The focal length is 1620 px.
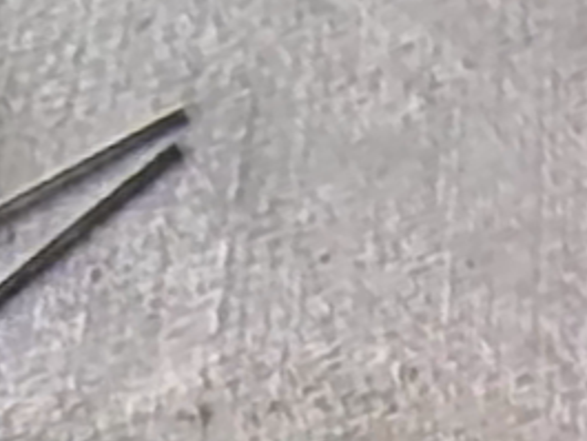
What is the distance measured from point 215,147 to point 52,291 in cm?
10.6

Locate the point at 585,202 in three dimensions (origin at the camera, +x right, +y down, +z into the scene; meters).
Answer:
(0.134, -0.008, 0.748)

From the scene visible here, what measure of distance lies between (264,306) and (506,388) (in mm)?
113

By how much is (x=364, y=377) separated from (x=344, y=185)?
0.326 ft

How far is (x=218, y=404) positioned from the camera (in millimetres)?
699

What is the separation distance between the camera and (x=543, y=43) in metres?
0.799

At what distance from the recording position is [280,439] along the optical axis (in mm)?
689

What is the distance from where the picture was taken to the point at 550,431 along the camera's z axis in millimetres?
690

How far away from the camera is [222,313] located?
724 mm

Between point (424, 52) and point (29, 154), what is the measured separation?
0.198 metres

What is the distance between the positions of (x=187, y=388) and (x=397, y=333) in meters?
0.096

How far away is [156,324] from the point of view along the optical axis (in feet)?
2.365

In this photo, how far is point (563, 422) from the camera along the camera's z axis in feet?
2.270

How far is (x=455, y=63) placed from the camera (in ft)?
2.591

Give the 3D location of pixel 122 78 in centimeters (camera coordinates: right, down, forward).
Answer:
(-8.4, -6.9, 79.4)

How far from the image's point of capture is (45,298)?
0.730 m

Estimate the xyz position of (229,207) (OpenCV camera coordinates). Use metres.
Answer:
(-0.030, -0.006, 0.752)
